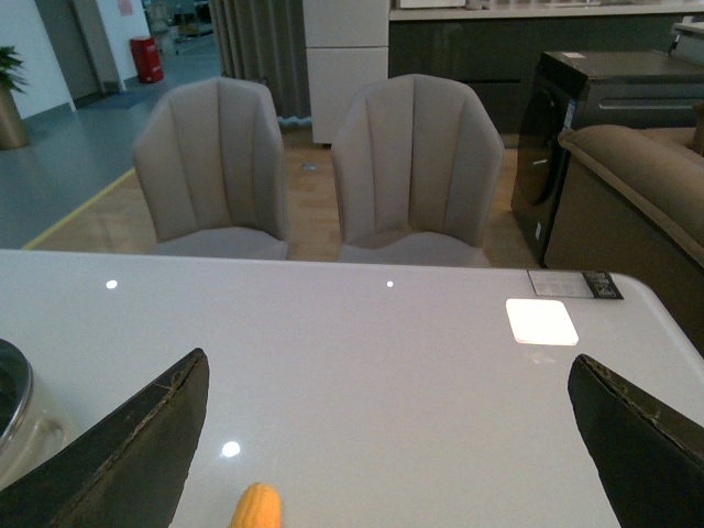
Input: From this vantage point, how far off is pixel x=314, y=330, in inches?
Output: ~25.6 inches.
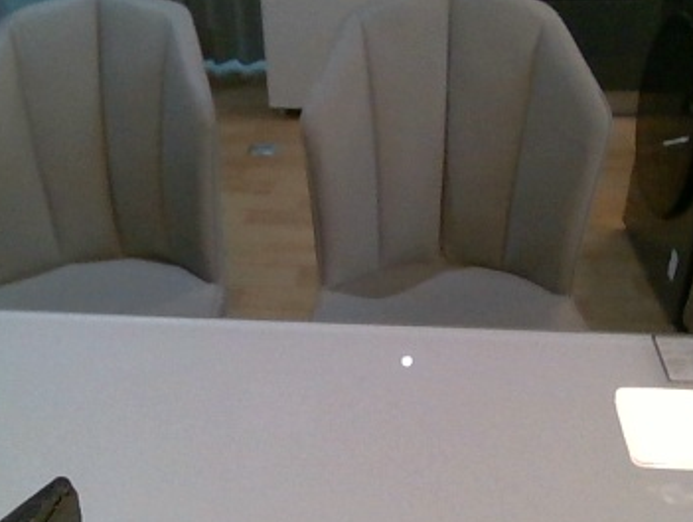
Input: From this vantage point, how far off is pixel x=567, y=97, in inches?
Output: ~43.6 inches.
